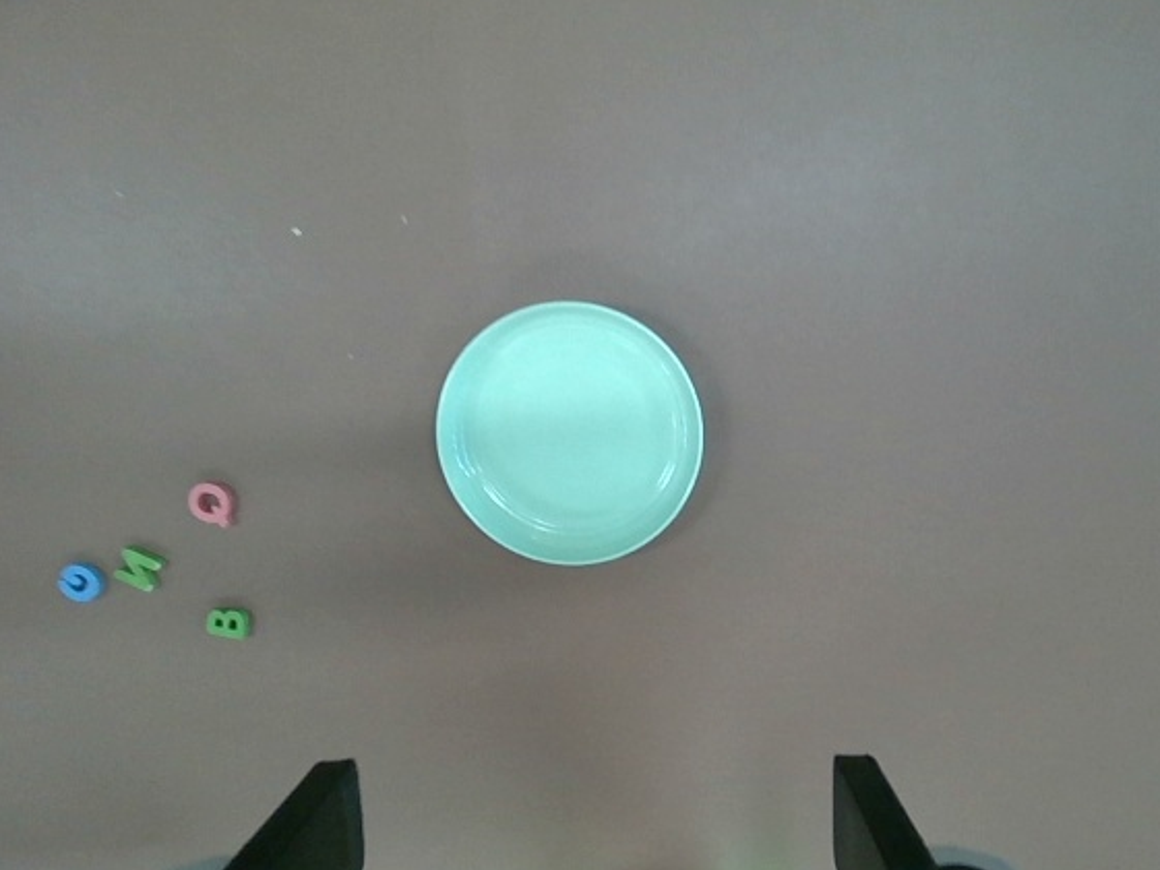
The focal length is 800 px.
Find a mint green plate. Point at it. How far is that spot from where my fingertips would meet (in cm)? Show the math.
Where the fingertips would meet: pixel (597, 771), depth ~ 16.4 cm
Mint green plate: pixel (571, 428), depth ~ 61.3 cm
Forward = object depth - fingertip depth = 61.3 - 16.4 = 44.9 cm
Right of the fingertips ~ -4.9 cm
Down from the fingertips ~ -9.9 cm
Straight-line distance = sqrt(forward**2 + right**2 + down**2) = sqrt(44.9**2 + (-4.9)**2 + (-9.9)**2) = 46.2 cm
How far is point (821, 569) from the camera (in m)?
0.64
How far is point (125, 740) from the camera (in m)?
0.69
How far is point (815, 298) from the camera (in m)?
0.59
